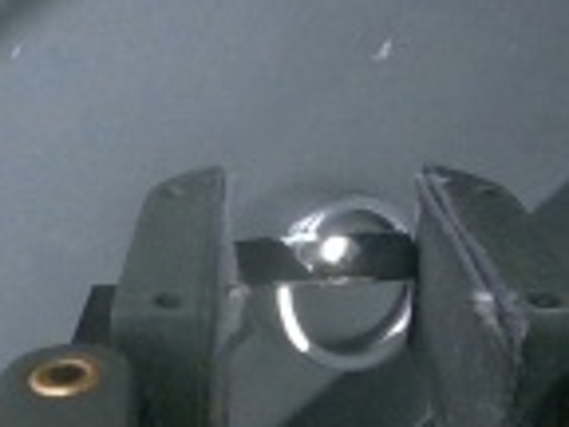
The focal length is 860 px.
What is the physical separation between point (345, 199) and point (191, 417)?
0.268 feet

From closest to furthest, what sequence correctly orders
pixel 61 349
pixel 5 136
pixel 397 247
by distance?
1. pixel 61 349
2. pixel 397 247
3. pixel 5 136

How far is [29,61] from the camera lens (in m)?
0.144

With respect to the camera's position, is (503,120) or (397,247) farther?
(503,120)

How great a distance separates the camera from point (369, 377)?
0.495ft

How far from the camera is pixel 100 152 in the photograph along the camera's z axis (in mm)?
146

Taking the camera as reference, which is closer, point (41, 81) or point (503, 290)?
point (503, 290)

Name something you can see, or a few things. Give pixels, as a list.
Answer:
- small shiny metal ring [333,278]

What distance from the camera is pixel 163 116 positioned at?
0.148 meters

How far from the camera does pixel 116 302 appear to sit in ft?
0.256

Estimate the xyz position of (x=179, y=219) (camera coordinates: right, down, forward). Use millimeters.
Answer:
(-12, 1, 95)

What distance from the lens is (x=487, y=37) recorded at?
0.160 meters

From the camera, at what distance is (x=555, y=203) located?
0.530 feet

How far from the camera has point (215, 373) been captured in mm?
78

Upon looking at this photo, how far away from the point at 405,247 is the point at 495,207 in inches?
0.85

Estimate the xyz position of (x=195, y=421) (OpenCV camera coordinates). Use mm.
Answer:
(-8, 18, 77)

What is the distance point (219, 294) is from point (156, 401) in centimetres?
1.2

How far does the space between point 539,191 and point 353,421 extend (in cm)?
5.4
